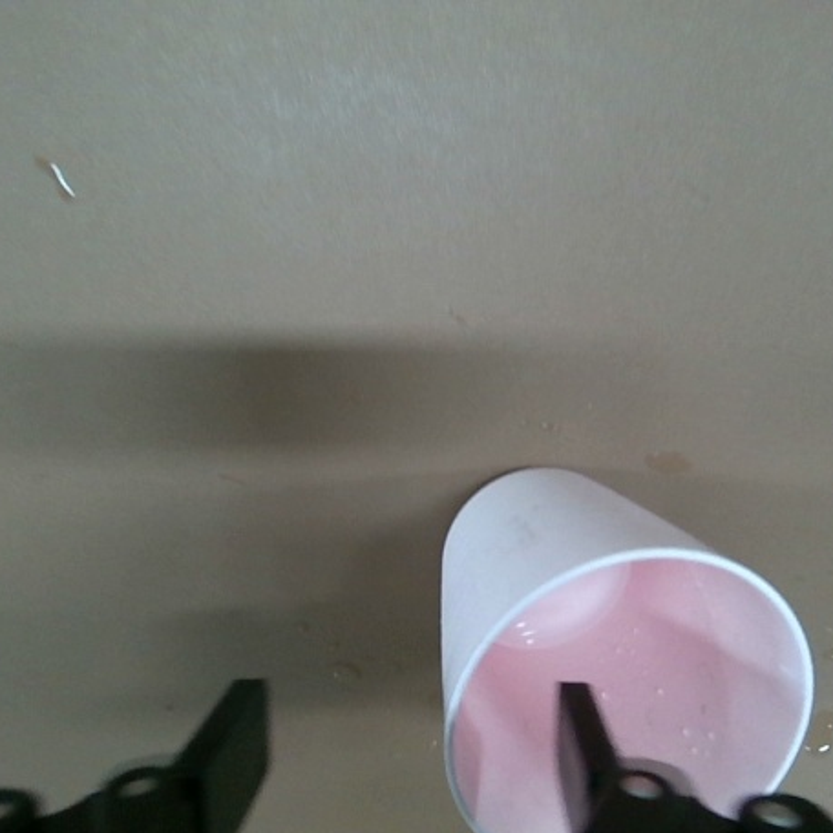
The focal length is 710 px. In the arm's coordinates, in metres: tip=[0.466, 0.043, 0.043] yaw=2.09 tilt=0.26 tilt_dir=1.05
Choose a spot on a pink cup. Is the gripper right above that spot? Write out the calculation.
Pink cup: at (696, 643)
Spot straight below the gripper: (398, 600)
Error right in the picture ≈ 0.074 m
Error up in the picture ≈ 0.005 m, ignoring height (the point only appears below the landing spot because of the viewpoint)
Picture right, in the arm's axes = (cos(yaw), sin(yaw)) = (cos(2.09), sin(2.09)) = (-0.496, 0.868)
Picture up, in the arm's axes = (-sin(yaw), cos(yaw)) = (-0.868, -0.496)
Move = error right * picture right + error up * picture up = 0.074 * (-0.496, 0.868) + 0.005 * (-0.868, -0.496) = (-0.041, 0.062) m
Target = tip + move = (0.466, 0.043) + (-0.041, 0.062) = (0.425, 0.105) m
Distance to move = sqrt((-0.041)^2 + 0.062^2) = 0.074 m
Lined up (within 0.02 m)? 0.074 >= 0.02, so no
